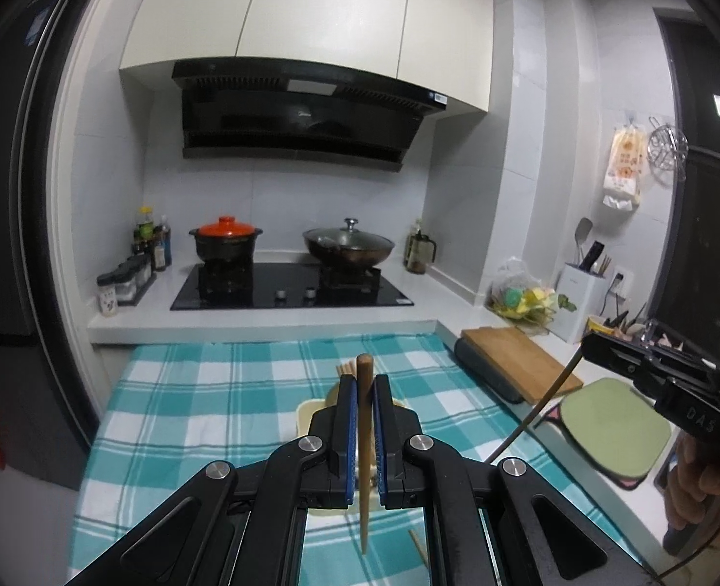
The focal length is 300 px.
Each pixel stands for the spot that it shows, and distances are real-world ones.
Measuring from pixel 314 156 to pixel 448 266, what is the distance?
28.06 inches

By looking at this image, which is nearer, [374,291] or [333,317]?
[333,317]

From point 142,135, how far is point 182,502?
1.270m

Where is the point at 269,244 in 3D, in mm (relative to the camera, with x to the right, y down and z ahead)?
(-381, -208, 1218)

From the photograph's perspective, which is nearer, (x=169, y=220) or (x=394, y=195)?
(x=169, y=220)

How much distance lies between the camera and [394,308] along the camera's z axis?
91.8 centimetres

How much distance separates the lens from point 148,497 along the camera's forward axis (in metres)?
0.282

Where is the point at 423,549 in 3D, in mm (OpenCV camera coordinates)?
(87, 347, 292)

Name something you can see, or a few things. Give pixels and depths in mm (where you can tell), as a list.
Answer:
- stove [290, 289]: 949 mm
- cream utensil holder [309, 414]
- checked tablecloth [193, 403]: 494 mm
- brown wooden chopstick [362, 497]
- green mat [616, 437]

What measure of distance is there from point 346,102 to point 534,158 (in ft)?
2.303

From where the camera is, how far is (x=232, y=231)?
85.2 centimetres

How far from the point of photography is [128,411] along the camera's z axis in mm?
421

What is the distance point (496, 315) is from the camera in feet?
3.187

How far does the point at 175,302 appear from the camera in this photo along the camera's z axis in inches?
29.06

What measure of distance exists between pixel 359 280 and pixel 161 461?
0.822 metres

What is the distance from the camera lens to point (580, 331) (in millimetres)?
819

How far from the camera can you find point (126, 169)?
737mm

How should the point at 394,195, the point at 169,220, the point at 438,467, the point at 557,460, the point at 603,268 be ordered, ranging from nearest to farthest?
the point at 438,467 < the point at 557,460 < the point at 603,268 < the point at 169,220 < the point at 394,195
